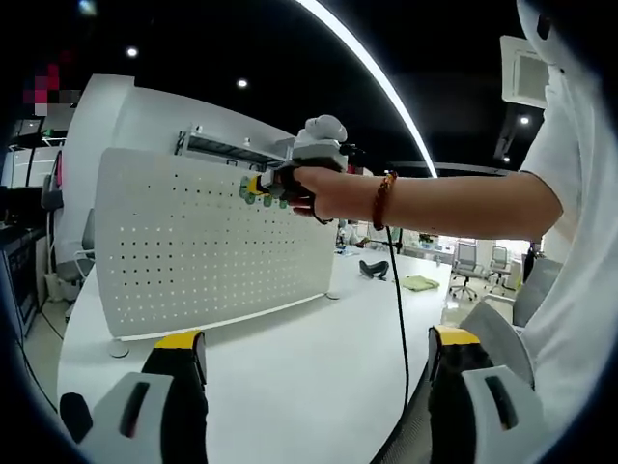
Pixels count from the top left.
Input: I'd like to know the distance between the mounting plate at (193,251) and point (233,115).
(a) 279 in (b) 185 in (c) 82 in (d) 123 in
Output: d
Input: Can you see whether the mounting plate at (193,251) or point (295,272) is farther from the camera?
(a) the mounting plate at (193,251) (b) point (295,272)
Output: b
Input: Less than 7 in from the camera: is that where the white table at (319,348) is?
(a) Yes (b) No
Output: b
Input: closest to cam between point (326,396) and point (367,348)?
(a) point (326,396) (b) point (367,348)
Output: a
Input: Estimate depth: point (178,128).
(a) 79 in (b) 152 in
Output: a
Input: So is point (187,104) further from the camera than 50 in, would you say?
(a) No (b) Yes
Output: b
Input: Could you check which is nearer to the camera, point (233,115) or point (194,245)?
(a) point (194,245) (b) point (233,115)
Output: a
